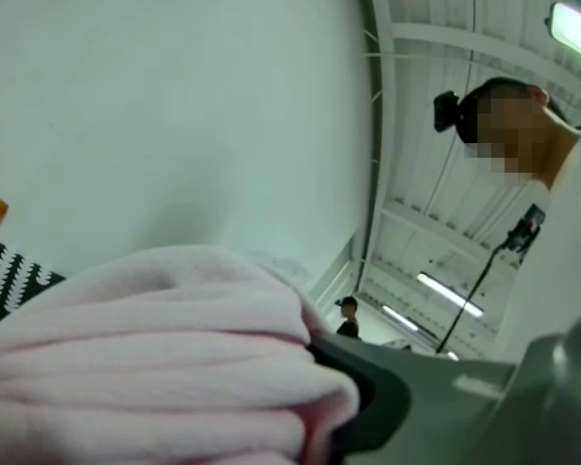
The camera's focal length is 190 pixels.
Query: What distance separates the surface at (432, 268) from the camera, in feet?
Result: 10.1
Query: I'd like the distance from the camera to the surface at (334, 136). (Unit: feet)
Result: 4.3
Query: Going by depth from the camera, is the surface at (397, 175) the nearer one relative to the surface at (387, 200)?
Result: Yes
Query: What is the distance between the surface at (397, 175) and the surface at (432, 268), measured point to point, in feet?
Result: 6.8
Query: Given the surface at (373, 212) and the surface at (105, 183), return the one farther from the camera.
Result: surface at (373, 212)
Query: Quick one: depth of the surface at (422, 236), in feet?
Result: 8.9
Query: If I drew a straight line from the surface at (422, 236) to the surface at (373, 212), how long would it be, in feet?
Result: 2.9
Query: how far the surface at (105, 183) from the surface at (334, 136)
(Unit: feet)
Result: 4.6
